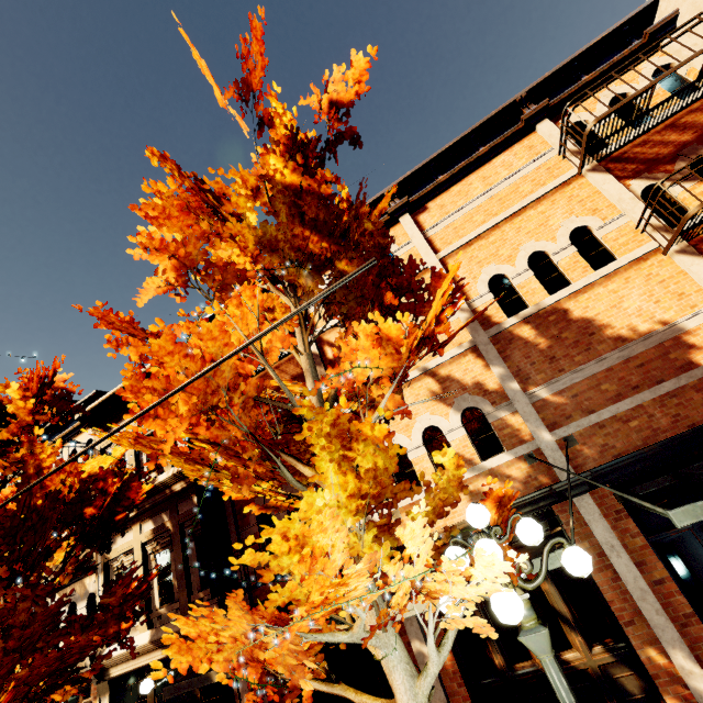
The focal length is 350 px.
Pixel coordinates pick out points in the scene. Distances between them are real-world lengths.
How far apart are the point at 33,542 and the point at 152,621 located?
492 cm

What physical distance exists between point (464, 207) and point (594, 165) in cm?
289

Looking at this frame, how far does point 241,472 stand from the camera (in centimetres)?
380

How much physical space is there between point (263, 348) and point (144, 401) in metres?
1.47

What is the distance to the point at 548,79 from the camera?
8.96 metres

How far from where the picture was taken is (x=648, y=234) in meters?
7.11

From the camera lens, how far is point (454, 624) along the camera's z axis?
316 centimetres

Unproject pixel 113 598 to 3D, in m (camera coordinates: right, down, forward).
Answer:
(-4.61, 4.78, 6.81)

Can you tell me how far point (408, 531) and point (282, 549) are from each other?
1403mm

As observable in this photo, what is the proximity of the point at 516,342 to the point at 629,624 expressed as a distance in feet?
17.0

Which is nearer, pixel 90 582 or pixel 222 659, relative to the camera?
pixel 222 659

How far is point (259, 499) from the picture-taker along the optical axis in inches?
373

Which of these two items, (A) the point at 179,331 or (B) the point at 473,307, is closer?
(A) the point at 179,331

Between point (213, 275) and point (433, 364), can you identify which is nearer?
point (213, 275)

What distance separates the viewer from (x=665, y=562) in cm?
592

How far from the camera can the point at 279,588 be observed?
3525 millimetres

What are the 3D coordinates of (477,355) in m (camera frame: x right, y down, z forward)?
(2.89, 0.09, 8.07)

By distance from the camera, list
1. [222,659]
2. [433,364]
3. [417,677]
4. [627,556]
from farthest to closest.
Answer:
[433,364], [627,556], [417,677], [222,659]

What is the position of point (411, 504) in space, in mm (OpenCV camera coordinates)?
(1325, 3392, 7781)

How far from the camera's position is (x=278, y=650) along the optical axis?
13.3ft

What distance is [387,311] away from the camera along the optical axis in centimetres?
488

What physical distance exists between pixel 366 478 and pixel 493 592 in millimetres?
1440

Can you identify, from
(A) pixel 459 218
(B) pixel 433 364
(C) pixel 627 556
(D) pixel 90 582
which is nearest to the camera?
(C) pixel 627 556
